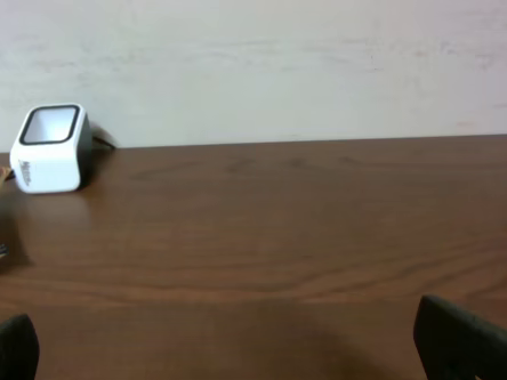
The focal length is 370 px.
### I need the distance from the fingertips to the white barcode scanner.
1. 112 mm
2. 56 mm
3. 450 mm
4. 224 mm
3

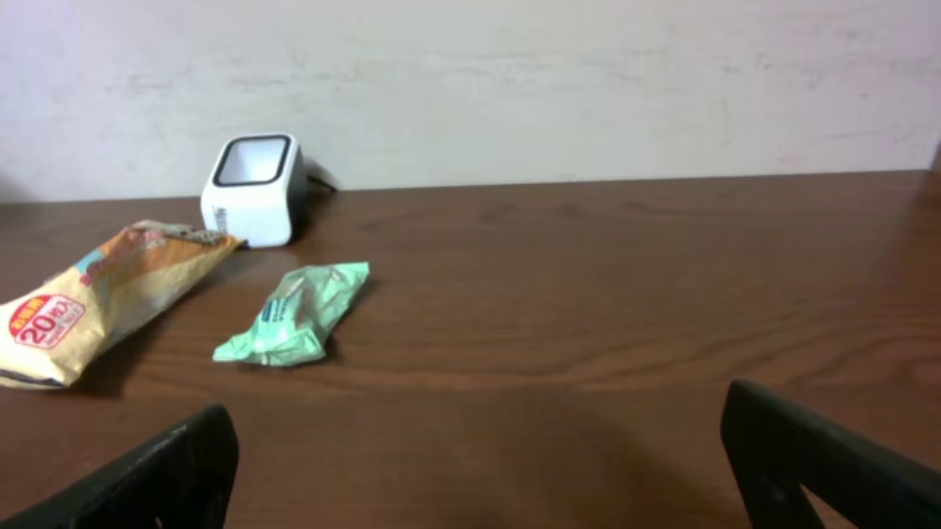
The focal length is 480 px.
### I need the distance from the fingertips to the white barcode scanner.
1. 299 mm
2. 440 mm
2

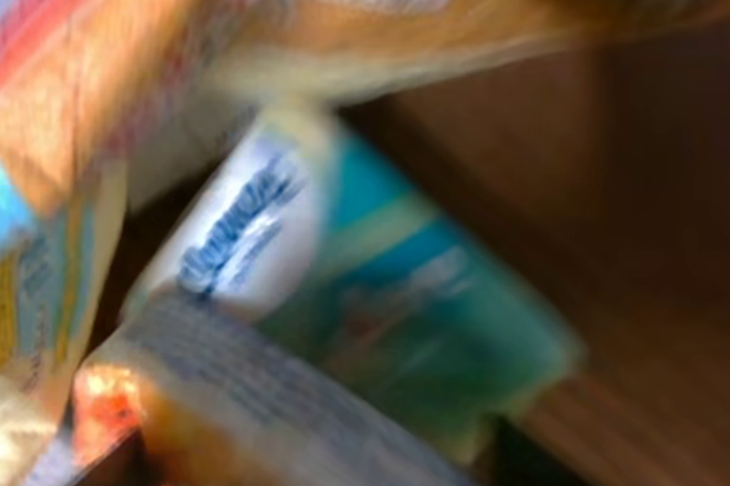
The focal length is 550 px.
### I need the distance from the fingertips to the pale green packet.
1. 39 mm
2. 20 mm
1

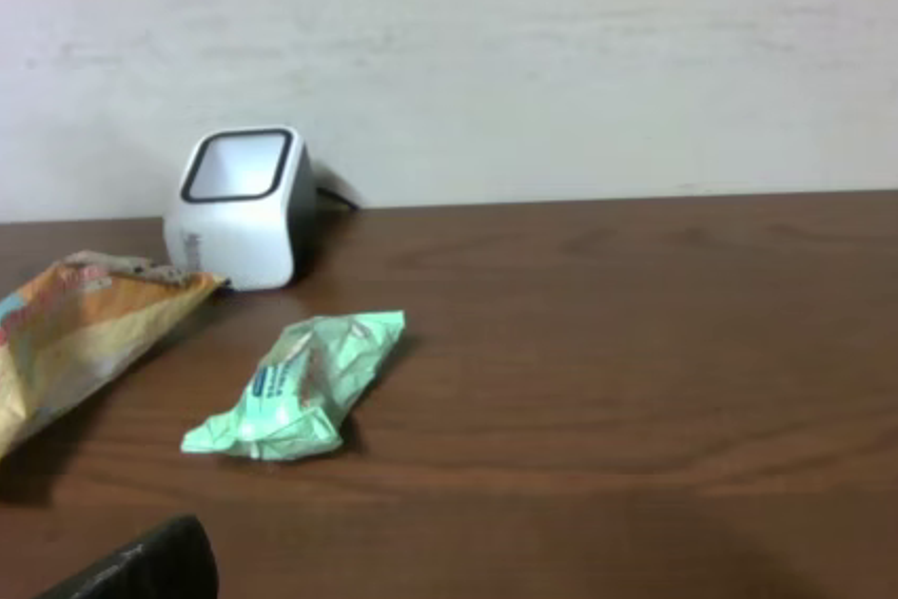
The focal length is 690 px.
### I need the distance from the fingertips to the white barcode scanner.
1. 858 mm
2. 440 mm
2

